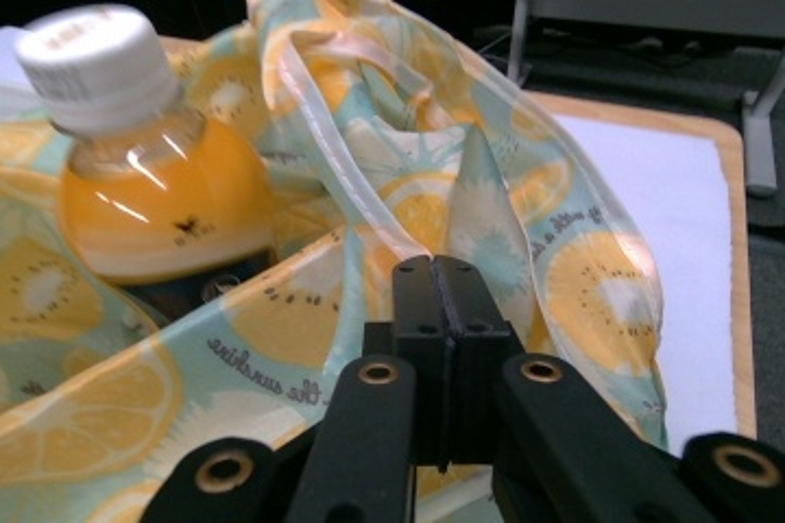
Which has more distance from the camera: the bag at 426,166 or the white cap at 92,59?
bag
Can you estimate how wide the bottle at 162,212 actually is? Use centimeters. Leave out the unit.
4.9
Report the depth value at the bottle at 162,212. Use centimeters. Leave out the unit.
12.4
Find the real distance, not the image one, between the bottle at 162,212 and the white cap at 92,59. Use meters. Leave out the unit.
0.038
